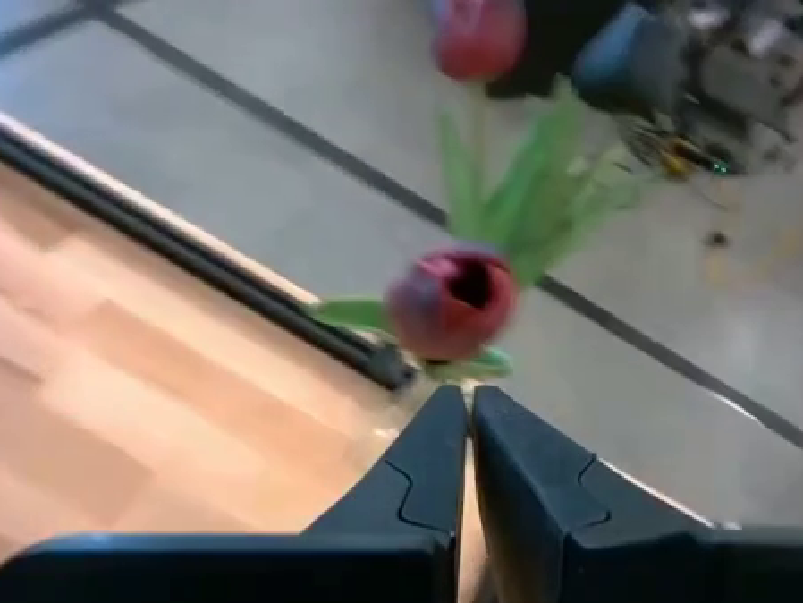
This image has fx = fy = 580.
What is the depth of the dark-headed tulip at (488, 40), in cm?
26.7
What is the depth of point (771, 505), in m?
1.640
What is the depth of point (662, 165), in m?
2.385
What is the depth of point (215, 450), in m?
0.397
